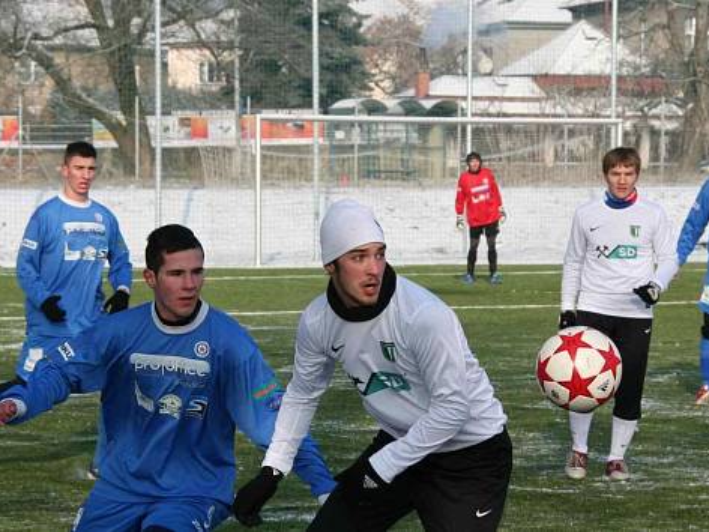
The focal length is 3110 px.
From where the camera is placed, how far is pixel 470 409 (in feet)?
36.2

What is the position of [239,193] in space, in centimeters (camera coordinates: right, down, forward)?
(-216, -137, 5855)

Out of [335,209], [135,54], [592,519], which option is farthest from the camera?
[135,54]

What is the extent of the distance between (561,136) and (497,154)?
4.24 ft

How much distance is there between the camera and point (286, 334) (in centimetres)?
3538

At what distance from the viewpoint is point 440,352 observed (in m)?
10.5

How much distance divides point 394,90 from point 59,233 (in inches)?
1563

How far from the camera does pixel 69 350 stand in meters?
11.5

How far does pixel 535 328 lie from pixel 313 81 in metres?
22.0

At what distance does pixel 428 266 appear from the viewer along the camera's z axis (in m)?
55.3

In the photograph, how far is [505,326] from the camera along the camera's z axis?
1451 inches

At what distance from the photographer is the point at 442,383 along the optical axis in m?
10.5

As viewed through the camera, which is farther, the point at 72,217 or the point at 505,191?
the point at 505,191

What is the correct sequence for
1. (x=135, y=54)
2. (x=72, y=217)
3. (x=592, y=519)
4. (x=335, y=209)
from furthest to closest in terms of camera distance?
(x=135, y=54)
(x=72, y=217)
(x=592, y=519)
(x=335, y=209)

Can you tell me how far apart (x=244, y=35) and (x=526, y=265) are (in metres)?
6.88

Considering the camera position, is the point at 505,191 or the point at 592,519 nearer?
the point at 592,519

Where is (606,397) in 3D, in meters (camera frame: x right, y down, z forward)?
(1.32, 0.69, 16.35)

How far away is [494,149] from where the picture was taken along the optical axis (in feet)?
192

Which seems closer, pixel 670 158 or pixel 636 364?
pixel 636 364

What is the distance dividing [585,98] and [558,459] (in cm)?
4059

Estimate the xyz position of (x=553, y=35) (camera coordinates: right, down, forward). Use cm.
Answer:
(391, -453, 6119)

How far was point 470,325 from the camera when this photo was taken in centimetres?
3724

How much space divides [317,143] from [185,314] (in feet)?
149
